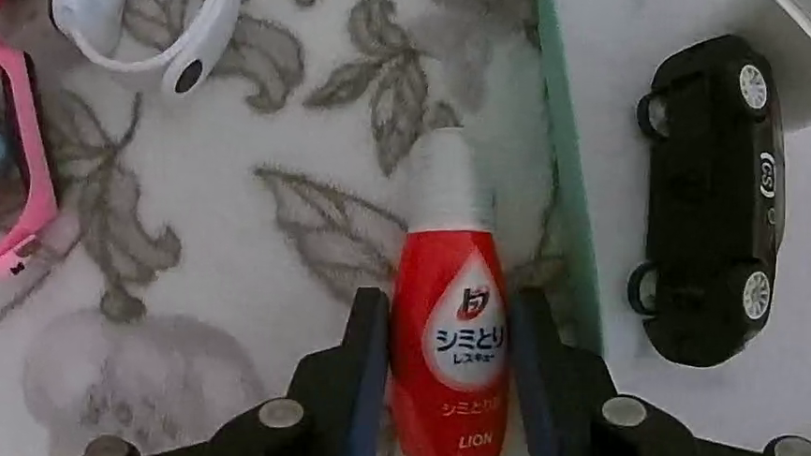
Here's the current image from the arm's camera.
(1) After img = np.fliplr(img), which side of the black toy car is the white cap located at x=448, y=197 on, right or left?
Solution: Right.
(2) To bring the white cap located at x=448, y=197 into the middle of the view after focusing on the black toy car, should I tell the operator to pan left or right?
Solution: Left.
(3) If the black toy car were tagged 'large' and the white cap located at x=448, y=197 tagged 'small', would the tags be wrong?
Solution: No.
